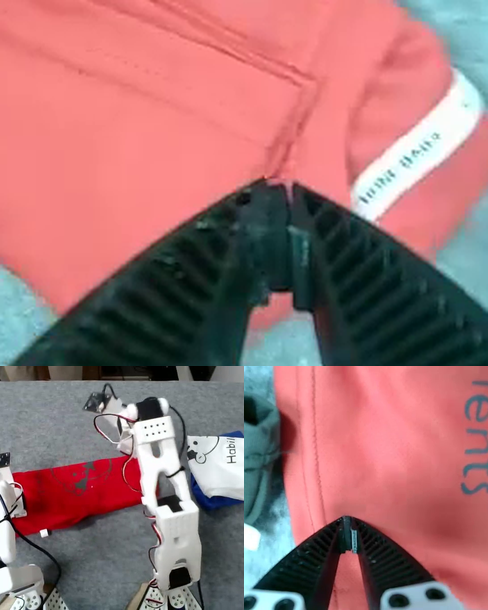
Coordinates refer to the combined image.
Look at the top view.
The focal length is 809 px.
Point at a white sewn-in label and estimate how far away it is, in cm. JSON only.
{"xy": [413, 150], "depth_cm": 20.9}
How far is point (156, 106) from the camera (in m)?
0.200
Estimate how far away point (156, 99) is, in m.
0.199
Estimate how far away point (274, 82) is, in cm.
20.2
